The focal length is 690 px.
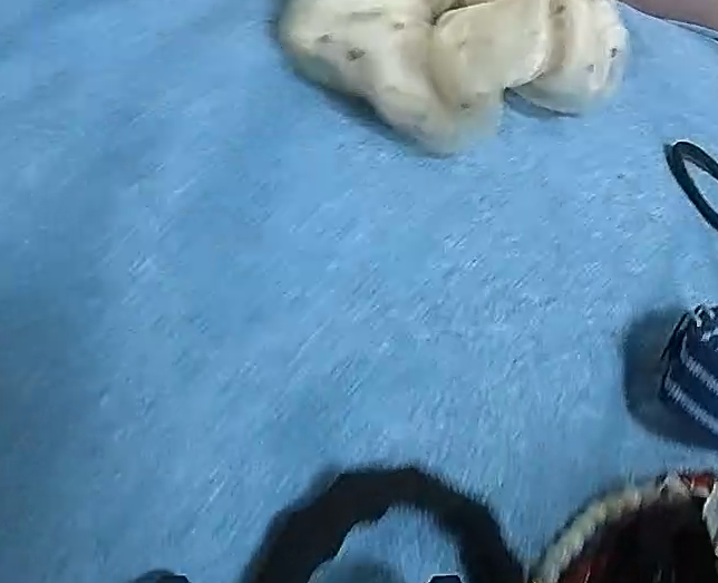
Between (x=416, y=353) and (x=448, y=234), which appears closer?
(x=416, y=353)

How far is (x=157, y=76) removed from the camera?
0.591 ft

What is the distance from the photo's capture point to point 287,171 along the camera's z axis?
0.575 feet

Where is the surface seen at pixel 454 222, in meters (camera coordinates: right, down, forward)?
(0.026, -0.019, 0.188)

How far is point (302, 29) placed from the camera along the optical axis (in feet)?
0.625

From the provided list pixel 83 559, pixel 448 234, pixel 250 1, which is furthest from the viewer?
pixel 250 1

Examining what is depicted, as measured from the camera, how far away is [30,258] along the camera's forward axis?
0.136 meters

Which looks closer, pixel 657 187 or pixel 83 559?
pixel 83 559

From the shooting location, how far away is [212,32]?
19.8 centimetres

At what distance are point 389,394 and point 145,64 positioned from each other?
0.377 feet

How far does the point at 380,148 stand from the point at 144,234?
7.6 cm

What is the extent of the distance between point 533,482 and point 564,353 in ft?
0.131

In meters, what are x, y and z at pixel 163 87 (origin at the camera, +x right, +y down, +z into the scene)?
(-0.052, -0.058, 0.178)

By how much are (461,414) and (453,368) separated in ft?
0.039

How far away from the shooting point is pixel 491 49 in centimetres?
20.0

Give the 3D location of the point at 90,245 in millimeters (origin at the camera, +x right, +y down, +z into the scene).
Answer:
(-58, -11, 143)

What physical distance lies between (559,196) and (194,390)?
0.136 meters

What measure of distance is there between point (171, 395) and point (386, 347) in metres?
0.051

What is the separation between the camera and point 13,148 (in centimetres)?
15.2

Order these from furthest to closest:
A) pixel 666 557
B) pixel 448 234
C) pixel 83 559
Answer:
pixel 448 234 → pixel 666 557 → pixel 83 559

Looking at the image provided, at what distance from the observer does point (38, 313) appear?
0.427ft

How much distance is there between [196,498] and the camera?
121mm

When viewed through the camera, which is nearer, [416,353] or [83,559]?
[83,559]
